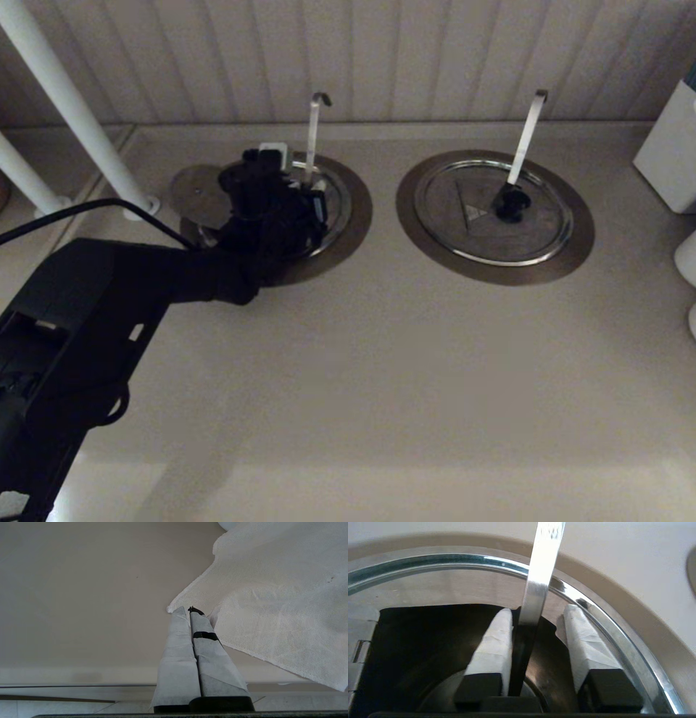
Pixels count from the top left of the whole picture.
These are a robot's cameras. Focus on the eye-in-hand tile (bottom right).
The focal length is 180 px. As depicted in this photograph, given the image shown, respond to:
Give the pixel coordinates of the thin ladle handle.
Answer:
(536, 593)

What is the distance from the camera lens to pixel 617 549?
20.7 centimetres

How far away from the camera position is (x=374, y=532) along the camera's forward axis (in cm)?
17.1
